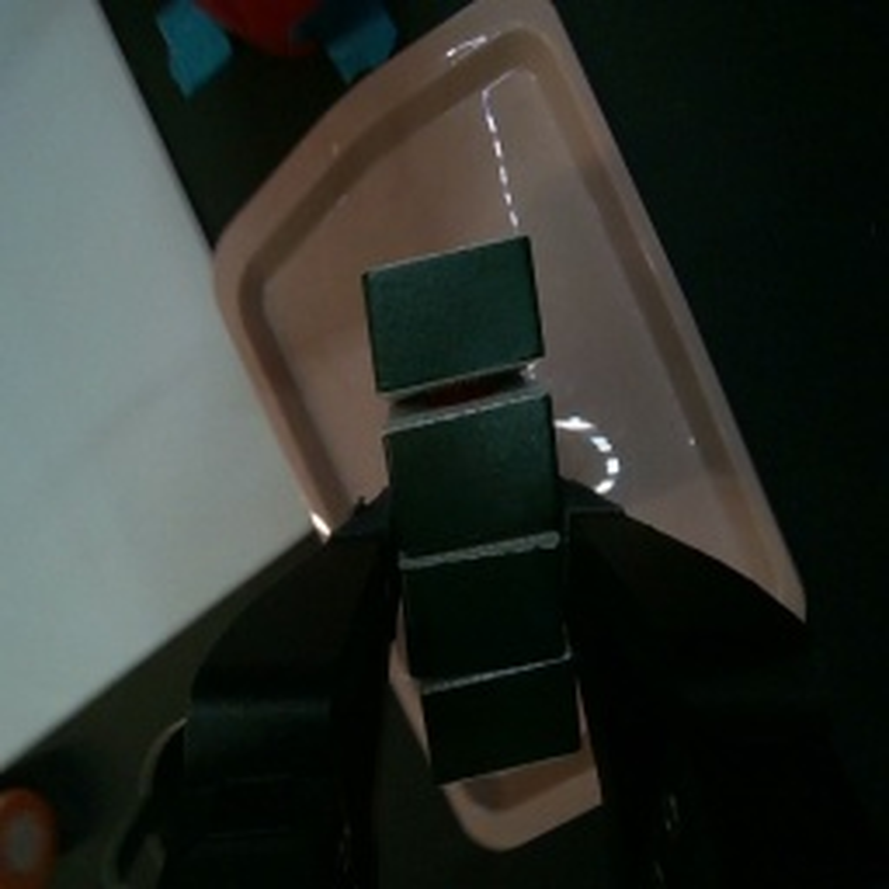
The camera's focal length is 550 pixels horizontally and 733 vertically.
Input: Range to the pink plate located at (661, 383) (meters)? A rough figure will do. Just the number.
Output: 0.23
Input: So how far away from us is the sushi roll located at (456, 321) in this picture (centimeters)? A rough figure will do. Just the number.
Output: 10
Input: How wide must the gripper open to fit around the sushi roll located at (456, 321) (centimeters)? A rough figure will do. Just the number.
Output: 3
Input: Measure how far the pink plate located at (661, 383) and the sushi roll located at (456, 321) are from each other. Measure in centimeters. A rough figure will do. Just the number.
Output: 15
